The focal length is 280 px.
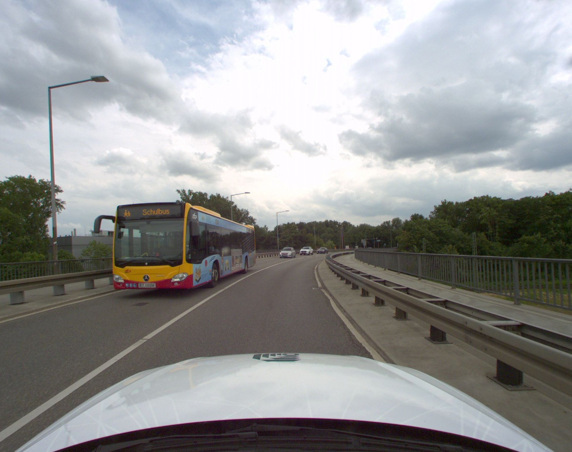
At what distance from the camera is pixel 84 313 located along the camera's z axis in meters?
6.13

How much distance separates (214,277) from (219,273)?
706mm

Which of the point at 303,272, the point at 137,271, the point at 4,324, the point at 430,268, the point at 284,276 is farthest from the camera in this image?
the point at 303,272

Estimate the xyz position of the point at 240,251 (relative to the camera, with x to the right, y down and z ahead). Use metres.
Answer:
(-2.52, 1.37, 15.16)

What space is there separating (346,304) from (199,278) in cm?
487

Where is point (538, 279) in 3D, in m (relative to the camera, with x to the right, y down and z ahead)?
(4.81, 1.03, 5.64)

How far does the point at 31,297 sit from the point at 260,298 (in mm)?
6714

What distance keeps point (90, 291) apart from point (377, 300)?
351 inches

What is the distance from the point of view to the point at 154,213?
30.5 ft

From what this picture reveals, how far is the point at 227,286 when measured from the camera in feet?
35.9

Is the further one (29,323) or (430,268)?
(430,268)

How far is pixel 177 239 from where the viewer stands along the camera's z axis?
466 inches

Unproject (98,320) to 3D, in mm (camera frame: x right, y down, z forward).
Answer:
(-3931, 1935, 5604)

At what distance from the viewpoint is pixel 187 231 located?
9.20 meters

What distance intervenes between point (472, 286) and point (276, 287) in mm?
6104

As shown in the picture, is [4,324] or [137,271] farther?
[137,271]

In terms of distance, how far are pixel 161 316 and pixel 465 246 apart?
290 feet

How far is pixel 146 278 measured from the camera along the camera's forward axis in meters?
8.84

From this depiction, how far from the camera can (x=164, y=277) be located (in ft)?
29.0

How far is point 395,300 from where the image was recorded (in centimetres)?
495

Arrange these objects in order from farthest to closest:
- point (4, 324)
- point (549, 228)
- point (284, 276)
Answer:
point (549, 228) → point (284, 276) → point (4, 324)

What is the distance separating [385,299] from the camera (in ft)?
17.9

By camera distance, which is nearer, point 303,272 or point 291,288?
point 291,288
